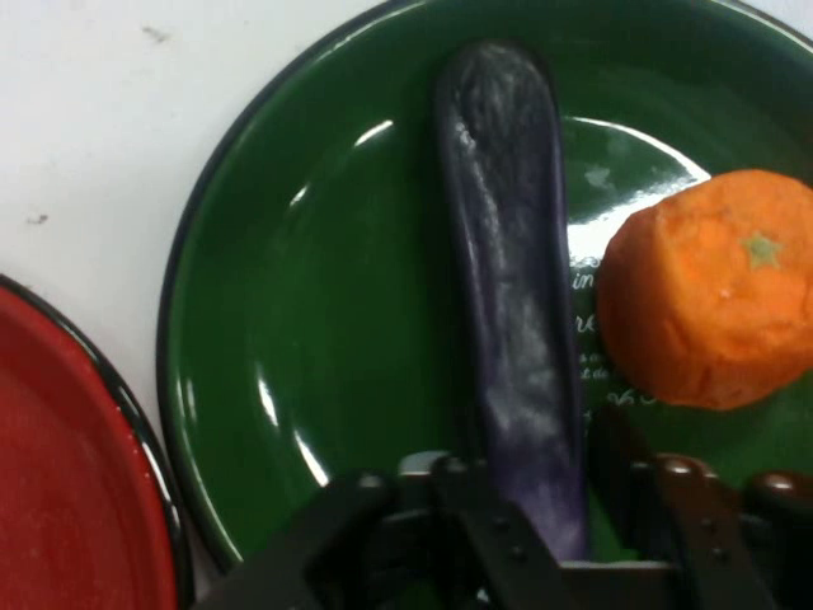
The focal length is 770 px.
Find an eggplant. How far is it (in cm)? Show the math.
Pixel: (496, 104)
Opposite edges: (468, 308), (570, 295)
Span in the image = √((570 - 468)² + (308 - 295)²) = 103 px
True span ≈ 2.7 cm
Distance from the camera = focal length × true span / span in the image = 770 × 2.7 / 103 = 20.2 cm
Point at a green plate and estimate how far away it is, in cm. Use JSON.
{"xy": [314, 362], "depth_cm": 23.5}
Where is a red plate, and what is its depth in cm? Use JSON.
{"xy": [92, 534], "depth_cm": 22.0}
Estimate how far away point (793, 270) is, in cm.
18.9
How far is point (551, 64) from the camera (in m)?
0.25
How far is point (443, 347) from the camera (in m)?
0.23
